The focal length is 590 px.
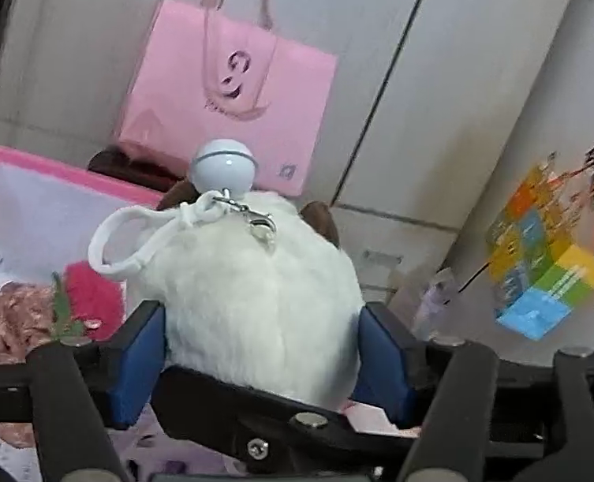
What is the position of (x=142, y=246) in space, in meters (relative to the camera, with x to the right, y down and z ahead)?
(-0.042, 0.002, 0.159)

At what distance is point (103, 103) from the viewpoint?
98.7cm

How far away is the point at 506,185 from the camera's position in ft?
4.088

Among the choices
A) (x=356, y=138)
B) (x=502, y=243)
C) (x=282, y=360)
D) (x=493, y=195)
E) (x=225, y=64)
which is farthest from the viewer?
(x=493, y=195)

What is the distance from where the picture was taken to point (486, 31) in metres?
1.090

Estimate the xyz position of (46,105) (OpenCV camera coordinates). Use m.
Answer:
(-0.446, -0.236, 0.961)

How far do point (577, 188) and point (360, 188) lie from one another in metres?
0.447

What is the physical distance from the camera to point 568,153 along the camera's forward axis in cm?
107.1

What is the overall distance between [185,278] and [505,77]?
1.169 m

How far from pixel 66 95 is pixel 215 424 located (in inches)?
37.86

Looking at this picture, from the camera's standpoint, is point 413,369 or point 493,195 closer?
point 413,369

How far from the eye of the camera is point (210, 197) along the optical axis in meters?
0.158

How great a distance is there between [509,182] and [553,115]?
0.178m

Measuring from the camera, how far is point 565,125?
1.105 m

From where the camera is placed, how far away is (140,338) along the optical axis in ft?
0.403

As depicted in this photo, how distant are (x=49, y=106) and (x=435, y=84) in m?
0.742

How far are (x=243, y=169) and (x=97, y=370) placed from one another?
2.95 inches

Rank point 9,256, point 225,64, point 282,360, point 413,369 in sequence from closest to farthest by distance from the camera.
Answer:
point 413,369, point 282,360, point 9,256, point 225,64

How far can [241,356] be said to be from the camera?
0.135 metres

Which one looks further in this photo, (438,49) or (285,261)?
(438,49)

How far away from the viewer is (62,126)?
3.246ft

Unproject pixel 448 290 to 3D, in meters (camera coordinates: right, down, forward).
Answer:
(0.349, 0.118, 1.329)

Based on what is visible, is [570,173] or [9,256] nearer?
[9,256]
